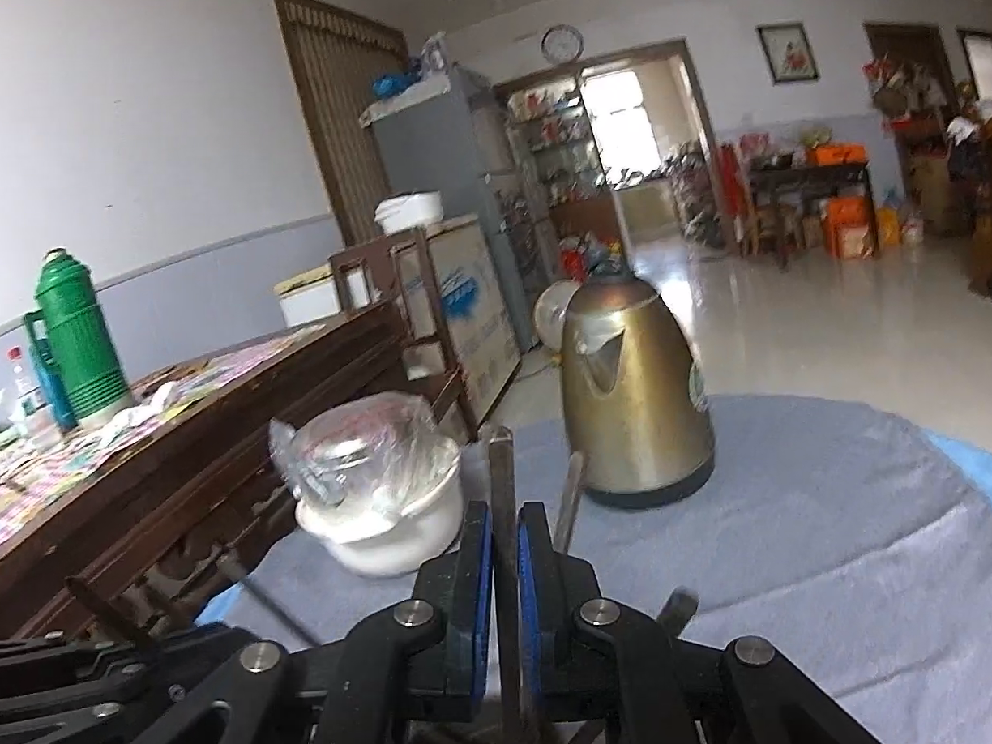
Ignore everything else; how wide is the brass-coloured kettle in cm? Digits only. Answer: 13.4
How far does the grey cloth lie from the point of view of this shot in cm? Digits only. Answer: 33.6
How long is the brass-coloured kettle in reality in cm? Digits only. Answer: 22.5
